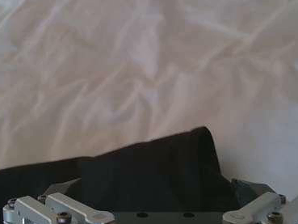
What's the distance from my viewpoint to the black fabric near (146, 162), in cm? ~27.9 cm
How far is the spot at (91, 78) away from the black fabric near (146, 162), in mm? ~214 mm
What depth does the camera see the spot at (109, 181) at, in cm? ~28.3 cm
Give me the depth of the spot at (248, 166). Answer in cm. ~27.4 cm
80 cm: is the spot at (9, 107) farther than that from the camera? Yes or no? no
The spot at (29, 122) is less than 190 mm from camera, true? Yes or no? no
